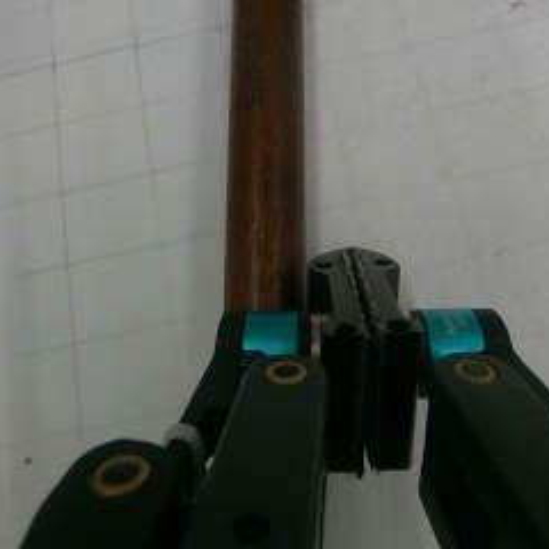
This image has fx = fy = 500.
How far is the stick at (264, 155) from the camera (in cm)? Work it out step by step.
Actual size ~ 1.7 cm
Edge pixels: (229, 155), (303, 155)
Size in the image = 303 - 229 = 74 px
Depth = focal length * actual size / size in the image = 500 * 1.7 / 74 = 11.5 cm
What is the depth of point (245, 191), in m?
0.112
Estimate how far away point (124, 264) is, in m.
0.120
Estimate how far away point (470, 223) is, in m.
0.116
